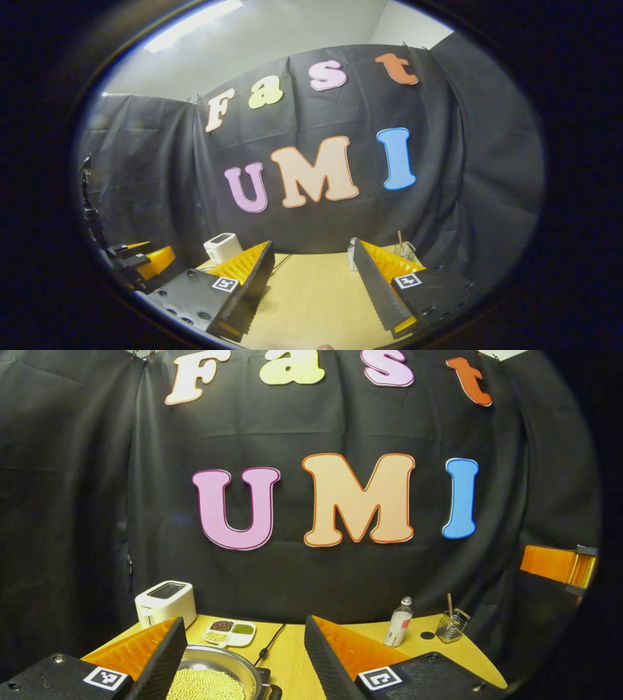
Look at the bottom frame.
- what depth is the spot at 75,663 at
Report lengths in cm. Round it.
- 4 cm
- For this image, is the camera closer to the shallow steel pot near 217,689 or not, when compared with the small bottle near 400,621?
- yep
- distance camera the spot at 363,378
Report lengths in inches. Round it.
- 27 in
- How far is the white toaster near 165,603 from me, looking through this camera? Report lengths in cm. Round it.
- 57 cm
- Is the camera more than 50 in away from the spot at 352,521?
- nope
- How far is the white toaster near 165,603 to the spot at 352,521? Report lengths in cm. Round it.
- 62 cm
